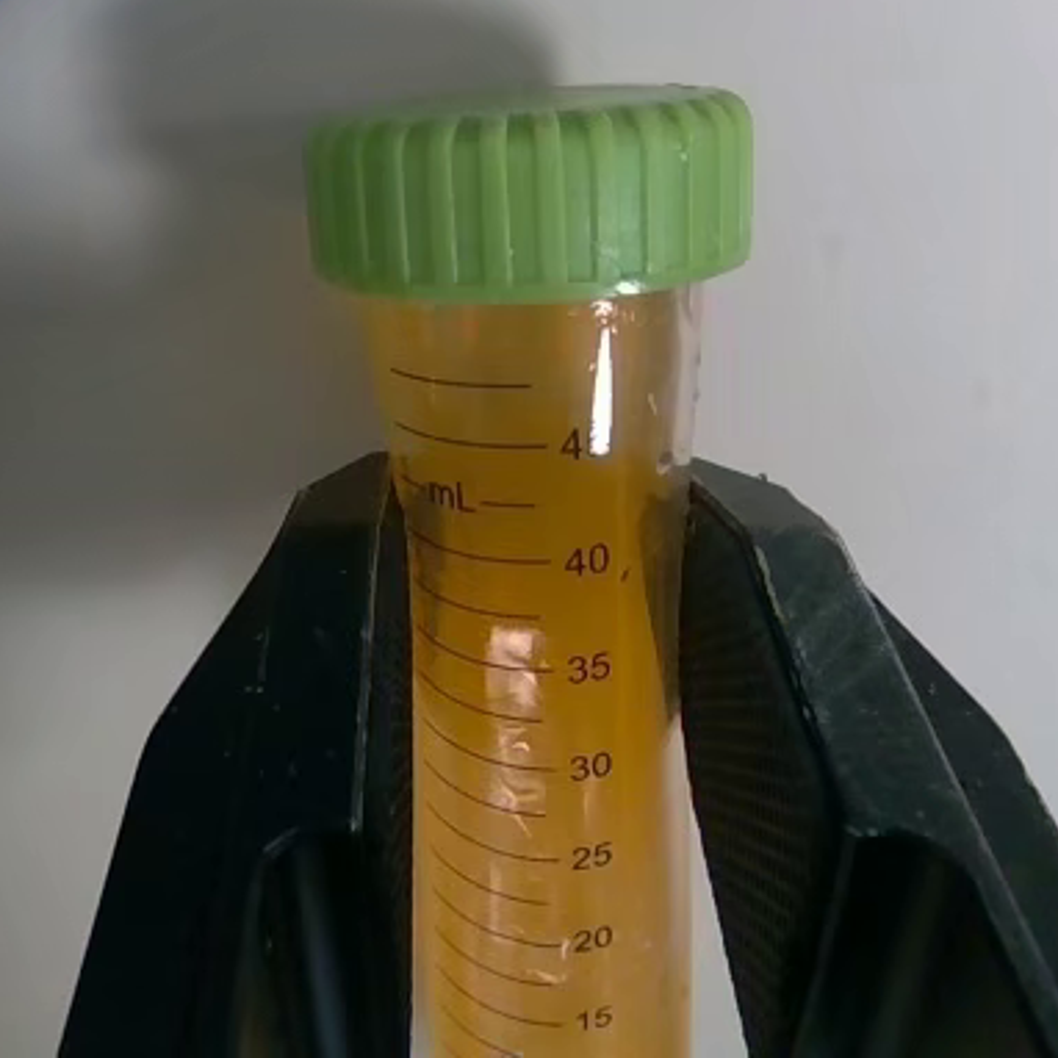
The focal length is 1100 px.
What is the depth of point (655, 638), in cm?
9.2
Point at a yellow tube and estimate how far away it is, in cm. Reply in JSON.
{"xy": [535, 419], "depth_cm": 8.3}
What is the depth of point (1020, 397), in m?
0.112
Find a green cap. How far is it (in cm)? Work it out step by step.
Pixel: (574, 192)
Edge pixels: (311, 202), (749, 190)
Size in pixels = √((749 - 311)² + (202 - 190)²) = 438 px
Actual size ≈ 3.3 cm
Depth = focal length × actual size / size in pixels = 1100 × 3.3 / 438 = 8.3 cm
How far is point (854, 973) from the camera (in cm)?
6.3
